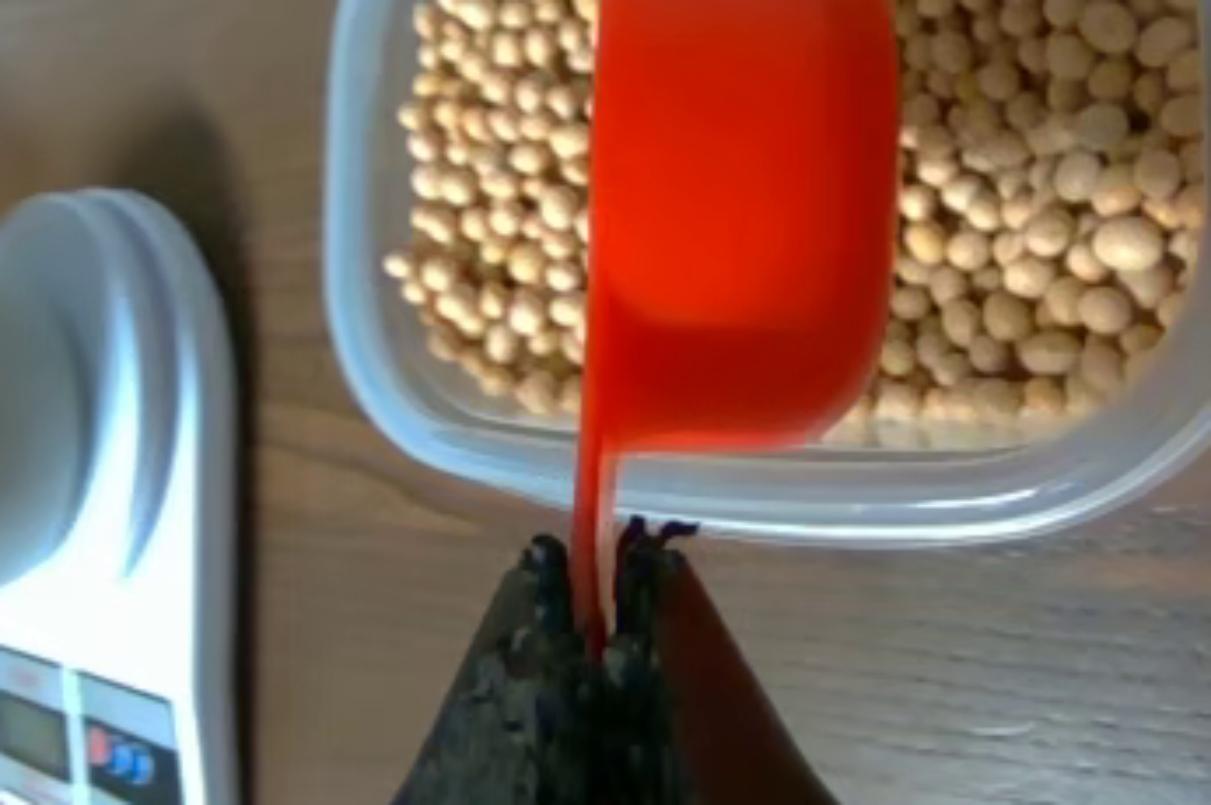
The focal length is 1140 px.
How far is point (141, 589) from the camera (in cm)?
35.0
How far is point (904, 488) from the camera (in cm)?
14.4
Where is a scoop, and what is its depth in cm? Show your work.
Position in the image: (747, 68)
Endpoints: (589, 270), (886, 285)
Size in pixels = sqrt((886 - 589)^2 + (285 - 270)^2) = 297 px
Real size: about 2.7 cm
Depth = focal length * real size / size in pixels = 1140 * 2.7 / 297 = 10.4 cm
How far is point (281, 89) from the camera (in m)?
0.36
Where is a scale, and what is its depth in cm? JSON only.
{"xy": [103, 635], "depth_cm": 36.6}
